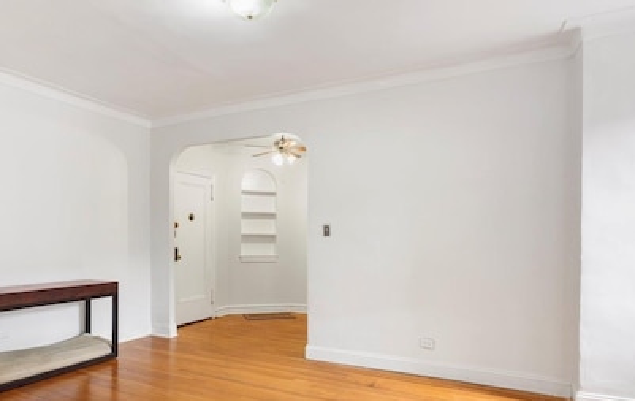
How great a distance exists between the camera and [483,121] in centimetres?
378

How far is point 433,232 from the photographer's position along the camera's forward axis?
386 cm

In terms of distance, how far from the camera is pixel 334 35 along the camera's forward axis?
3.26 m

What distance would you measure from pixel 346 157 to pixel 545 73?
5.67 feet

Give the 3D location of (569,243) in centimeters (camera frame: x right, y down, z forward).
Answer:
(191, 35, 341)

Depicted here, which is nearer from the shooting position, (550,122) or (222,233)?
(550,122)

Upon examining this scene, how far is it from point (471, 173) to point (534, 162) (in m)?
0.47

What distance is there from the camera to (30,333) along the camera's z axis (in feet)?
12.2

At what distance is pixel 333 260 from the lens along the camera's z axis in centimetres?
422

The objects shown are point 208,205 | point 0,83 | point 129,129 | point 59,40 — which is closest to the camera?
point 59,40

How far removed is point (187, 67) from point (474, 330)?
3.36 m

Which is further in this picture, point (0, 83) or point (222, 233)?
point (222, 233)

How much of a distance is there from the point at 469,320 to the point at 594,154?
1.56 meters

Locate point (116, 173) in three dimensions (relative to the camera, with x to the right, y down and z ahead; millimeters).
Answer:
(-2372, -303, 4809)

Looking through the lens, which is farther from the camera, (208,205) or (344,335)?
(208,205)

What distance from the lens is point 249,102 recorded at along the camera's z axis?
473 cm

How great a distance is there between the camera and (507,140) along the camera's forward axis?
369cm

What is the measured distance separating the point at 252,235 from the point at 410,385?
13.2ft

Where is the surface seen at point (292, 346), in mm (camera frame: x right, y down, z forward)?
(-303, 1693, 4710)

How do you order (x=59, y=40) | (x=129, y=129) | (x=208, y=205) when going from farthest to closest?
(x=208, y=205) > (x=129, y=129) > (x=59, y=40)

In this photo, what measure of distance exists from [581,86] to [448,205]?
1238 millimetres

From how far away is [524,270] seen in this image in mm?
3552

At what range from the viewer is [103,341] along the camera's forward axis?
157 inches
